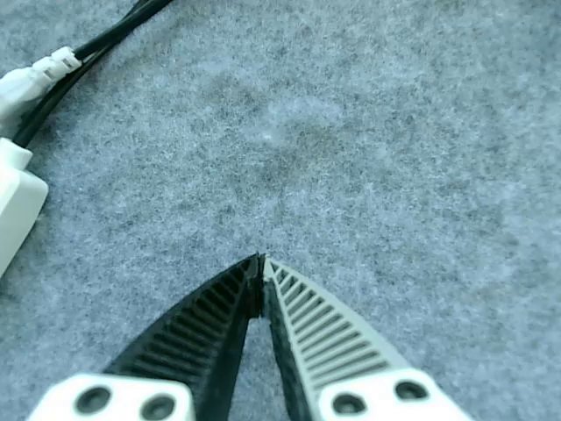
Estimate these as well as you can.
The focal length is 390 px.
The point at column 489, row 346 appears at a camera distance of 0.126 m.
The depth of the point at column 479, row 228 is 0.128 m.
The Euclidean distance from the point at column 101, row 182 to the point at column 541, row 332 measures 0.156 m.
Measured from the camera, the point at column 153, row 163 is 0.141 m away.
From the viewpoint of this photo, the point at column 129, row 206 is 0.141 m away.
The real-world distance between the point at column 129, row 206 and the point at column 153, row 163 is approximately 0.018 m.
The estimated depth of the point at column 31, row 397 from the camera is 0.139 m.
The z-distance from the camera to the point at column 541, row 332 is 0.125 m.
